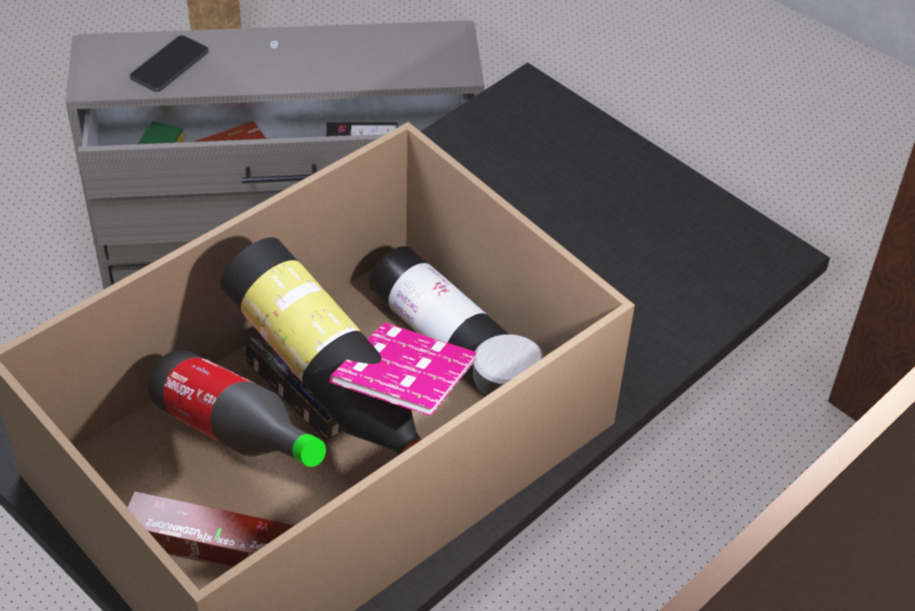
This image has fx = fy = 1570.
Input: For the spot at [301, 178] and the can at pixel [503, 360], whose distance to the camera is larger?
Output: Ranking the spot at [301, 178] and the can at pixel [503, 360] by depth, the farther comes out as the spot at [301, 178].
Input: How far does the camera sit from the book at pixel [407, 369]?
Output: The camera is separated from the book at pixel [407, 369] by 1.74 metres.
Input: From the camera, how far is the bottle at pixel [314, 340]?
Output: The bottle at pixel [314, 340] sits 1.74 metres from the camera.
